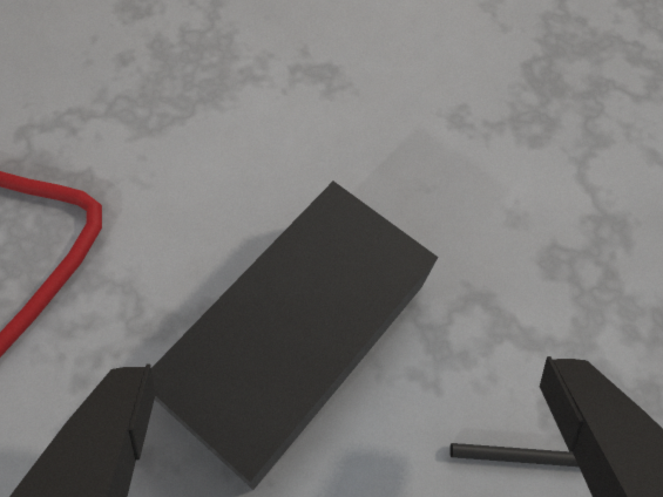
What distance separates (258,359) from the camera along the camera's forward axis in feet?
0.46

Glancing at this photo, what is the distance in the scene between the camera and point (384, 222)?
15.8 cm

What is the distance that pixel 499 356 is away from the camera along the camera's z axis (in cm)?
16.6

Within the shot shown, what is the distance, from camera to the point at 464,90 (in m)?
0.20

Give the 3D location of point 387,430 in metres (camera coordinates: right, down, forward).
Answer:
(0.014, 0.044, 0.156)

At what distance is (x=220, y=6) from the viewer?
210 mm

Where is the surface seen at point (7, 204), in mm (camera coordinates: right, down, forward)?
(-90, -12, 174)

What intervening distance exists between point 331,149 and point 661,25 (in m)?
0.12

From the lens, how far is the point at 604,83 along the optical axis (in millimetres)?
207

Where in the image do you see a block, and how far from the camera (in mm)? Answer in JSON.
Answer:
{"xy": [290, 332], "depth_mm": 144}

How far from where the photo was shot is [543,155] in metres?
0.19

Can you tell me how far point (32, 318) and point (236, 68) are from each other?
0.316 feet

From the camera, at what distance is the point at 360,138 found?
0.19m
